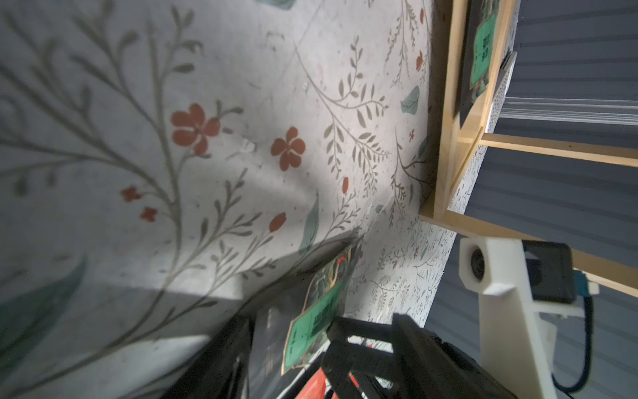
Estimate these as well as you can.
Between point (148, 219) and point (516, 65), the lens is nearest to point (148, 219).
The camera sees point (434, 94) at a depth of 19.6 cm.
From the look of it, point (396, 307) is 31.0 cm from the camera.
Measured in 3D, the distance from point (178, 309) to point (434, 94) is 22.6 cm.
Point (223, 148) appears at a camera distance of 7.1 cm.
distance from point (223, 148) to point (396, 307) is roughly 31.8 cm
The distance from the camera to point (134, 272) is 6.2 cm.
